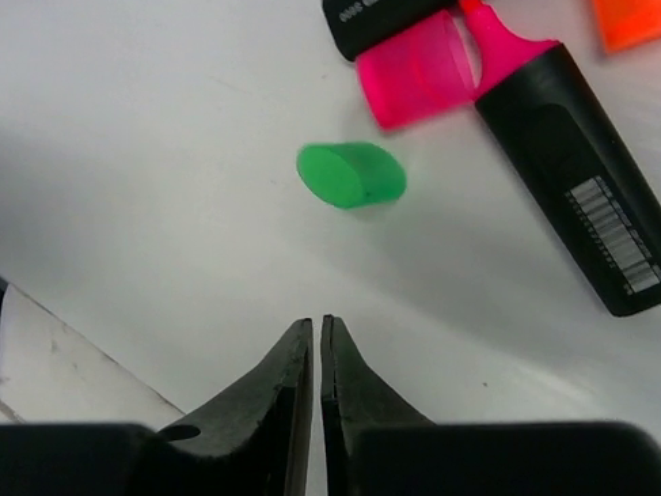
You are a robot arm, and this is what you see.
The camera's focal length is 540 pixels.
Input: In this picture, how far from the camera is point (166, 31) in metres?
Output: approximately 0.219 m
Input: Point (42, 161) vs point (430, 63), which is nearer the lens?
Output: point (430, 63)
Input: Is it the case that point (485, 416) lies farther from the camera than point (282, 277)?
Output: no
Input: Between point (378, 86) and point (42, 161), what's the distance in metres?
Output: approximately 0.196 m
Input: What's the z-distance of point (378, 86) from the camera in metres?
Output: approximately 0.165 m
